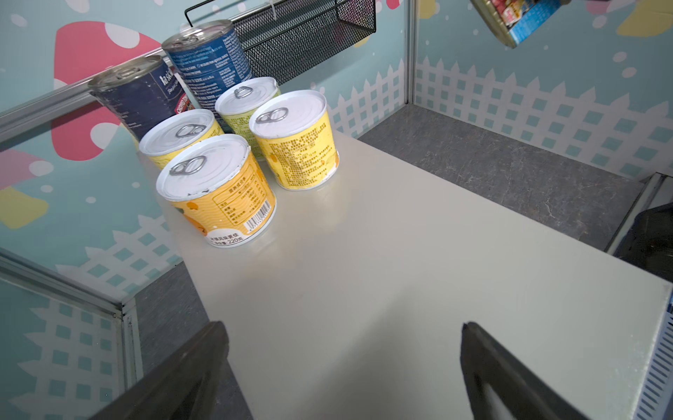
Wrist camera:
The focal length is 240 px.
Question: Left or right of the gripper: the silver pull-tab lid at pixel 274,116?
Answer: left

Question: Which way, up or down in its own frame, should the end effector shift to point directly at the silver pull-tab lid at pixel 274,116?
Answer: up

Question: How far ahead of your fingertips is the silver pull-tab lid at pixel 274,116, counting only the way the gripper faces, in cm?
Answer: 17.3

